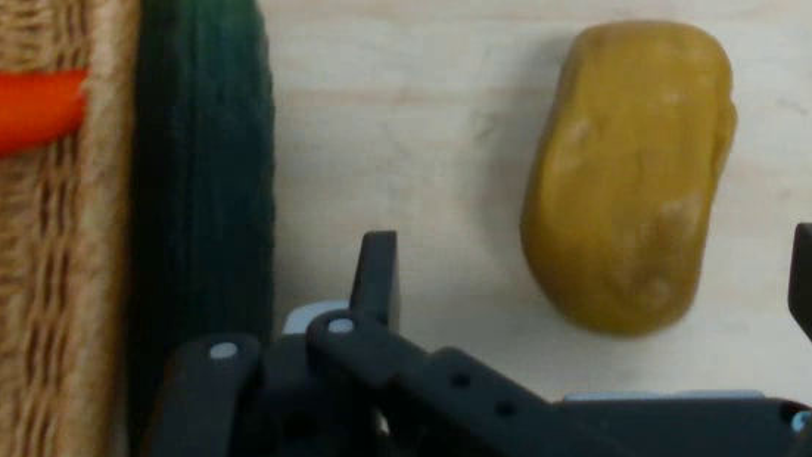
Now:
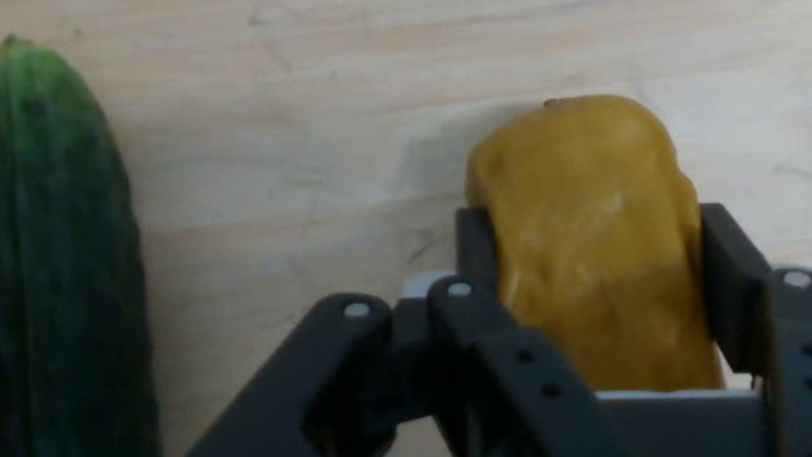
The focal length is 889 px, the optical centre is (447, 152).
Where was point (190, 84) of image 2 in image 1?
out of view
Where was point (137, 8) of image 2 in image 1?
out of view
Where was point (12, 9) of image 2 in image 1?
out of view
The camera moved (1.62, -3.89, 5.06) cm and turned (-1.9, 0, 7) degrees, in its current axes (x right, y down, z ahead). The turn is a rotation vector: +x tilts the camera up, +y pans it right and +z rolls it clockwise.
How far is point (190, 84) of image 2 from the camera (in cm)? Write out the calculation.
Same point in image 1: out of view, so can't triangulate
Depth by eye ≈ 21.0 cm
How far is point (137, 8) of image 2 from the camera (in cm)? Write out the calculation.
Same point in image 1: out of view, so can't triangulate
Depth by eye ≈ 21.3 cm
